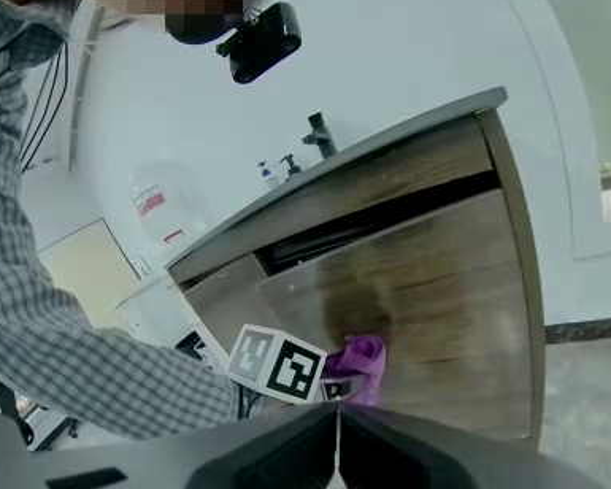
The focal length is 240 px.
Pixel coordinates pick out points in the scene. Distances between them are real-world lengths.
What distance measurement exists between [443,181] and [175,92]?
130.9cm

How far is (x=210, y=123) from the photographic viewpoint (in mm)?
995

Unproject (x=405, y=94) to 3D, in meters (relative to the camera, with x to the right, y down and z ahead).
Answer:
(0.257, -0.417, 0.580)

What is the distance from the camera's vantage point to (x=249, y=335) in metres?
0.24

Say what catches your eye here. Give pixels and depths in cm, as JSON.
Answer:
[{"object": "cloth", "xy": [362, 361], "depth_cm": 31.2}, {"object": "cabinet", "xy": [435, 284], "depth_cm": 25.0}]

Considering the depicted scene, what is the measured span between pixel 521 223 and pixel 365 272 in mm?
182

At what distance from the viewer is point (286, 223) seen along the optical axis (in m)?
0.35

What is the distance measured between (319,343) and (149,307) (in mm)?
1692

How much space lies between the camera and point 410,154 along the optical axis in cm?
22.6

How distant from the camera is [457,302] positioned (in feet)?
0.80

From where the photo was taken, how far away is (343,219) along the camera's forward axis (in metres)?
0.32

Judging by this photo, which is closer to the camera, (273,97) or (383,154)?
(383,154)

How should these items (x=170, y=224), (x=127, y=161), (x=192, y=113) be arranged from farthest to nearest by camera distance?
(x=127, y=161), (x=170, y=224), (x=192, y=113)

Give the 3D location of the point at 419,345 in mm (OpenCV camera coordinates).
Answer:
(157, 137, 288)

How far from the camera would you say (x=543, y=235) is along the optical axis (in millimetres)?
495

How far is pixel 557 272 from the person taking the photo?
49.3cm

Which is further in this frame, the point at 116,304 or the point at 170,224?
the point at 116,304

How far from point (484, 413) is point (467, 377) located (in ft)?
0.35
